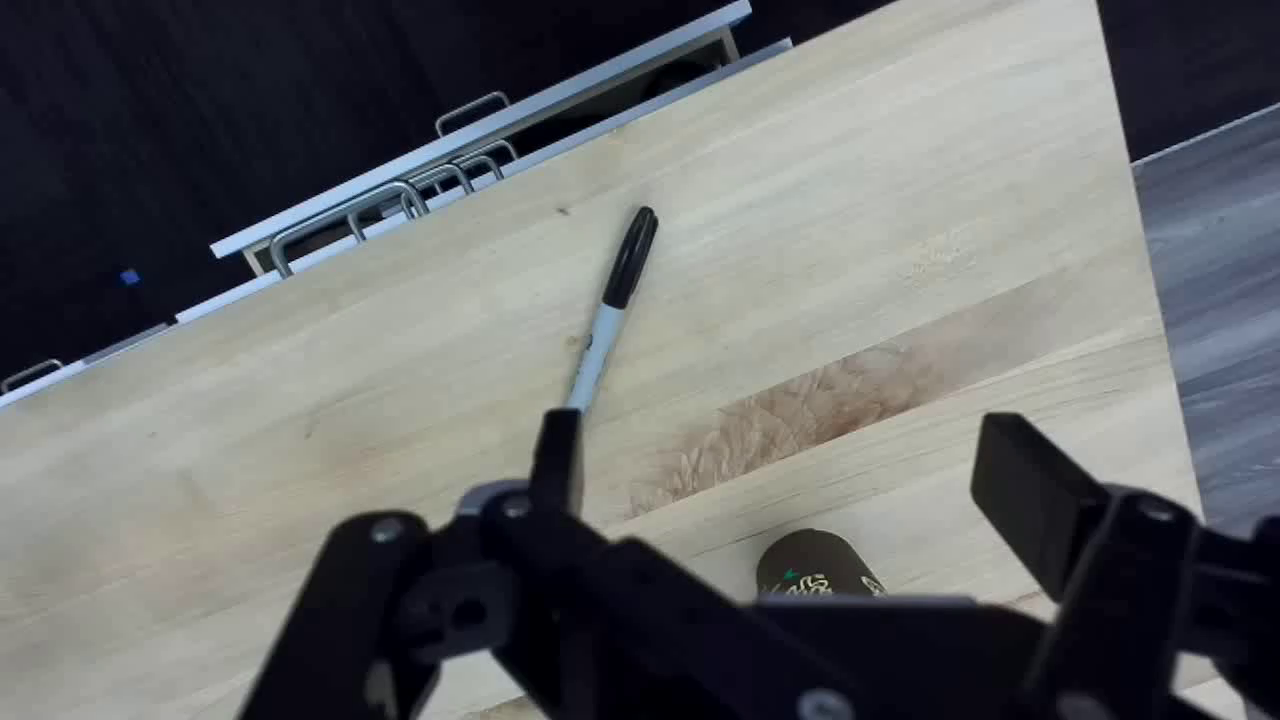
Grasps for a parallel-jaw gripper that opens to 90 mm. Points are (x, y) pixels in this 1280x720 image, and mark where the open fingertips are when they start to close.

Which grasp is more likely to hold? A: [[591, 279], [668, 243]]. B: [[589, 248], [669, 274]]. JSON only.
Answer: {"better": "B", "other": "slips"}

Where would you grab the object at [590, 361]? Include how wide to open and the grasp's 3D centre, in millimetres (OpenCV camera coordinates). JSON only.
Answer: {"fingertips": [[582, 290], [646, 313]], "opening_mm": 34, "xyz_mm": [-15, -30, 369]}

